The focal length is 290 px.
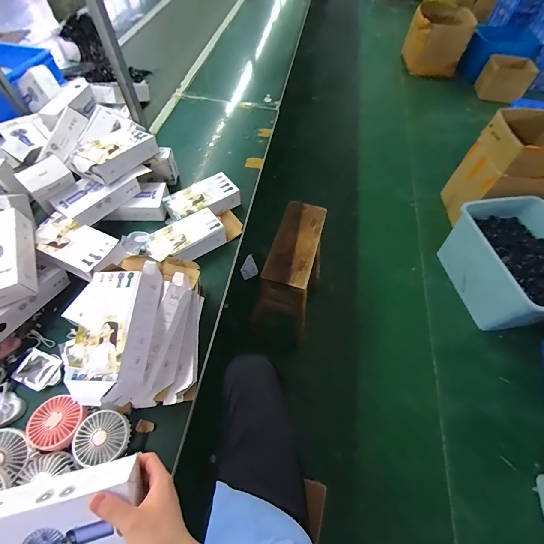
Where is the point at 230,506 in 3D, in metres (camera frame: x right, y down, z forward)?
(-0.070, 0.397, 0.493)

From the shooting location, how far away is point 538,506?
1.11 m

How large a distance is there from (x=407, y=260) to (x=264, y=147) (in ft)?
3.30

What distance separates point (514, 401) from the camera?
4.374 feet

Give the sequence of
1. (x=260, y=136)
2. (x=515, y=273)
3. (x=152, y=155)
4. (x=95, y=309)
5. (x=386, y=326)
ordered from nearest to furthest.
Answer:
1. (x=95, y=309)
2. (x=152, y=155)
3. (x=260, y=136)
4. (x=515, y=273)
5. (x=386, y=326)

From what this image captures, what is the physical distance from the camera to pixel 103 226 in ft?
2.53

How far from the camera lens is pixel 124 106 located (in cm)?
98.6

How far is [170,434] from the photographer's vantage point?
1.826 ft

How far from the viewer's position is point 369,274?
1.68 metres

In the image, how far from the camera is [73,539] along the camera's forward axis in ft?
1.14

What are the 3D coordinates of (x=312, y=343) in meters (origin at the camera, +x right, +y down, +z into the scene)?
(0.226, 0.396, 1.610)

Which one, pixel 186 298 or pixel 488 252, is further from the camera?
pixel 488 252

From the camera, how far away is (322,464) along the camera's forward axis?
4.216 feet

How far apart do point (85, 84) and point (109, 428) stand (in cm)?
102.9

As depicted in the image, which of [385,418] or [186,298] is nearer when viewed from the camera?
[186,298]

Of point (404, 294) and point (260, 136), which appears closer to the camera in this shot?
point (260, 136)

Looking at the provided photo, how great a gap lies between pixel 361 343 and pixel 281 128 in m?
1.75

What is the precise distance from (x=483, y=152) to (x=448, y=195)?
31.0cm

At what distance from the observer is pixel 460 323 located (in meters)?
1.65

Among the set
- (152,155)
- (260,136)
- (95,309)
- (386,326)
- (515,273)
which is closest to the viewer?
(95,309)

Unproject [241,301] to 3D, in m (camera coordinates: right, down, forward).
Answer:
(-0.165, 0.158, 1.572)

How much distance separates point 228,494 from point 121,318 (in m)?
0.35

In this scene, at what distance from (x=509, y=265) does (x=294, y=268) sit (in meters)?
1.02
